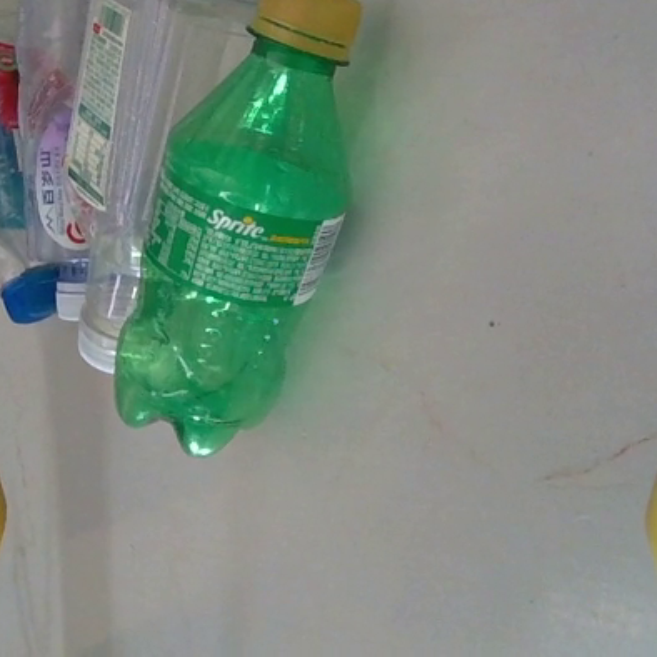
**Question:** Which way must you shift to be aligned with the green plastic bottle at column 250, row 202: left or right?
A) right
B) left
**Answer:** B

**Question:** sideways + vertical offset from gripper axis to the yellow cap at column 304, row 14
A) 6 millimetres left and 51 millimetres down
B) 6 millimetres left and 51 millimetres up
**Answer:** B

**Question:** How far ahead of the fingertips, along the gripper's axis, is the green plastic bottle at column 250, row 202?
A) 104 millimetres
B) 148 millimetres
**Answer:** A

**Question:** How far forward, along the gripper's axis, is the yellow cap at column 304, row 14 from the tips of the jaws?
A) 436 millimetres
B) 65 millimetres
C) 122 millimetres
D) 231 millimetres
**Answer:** C

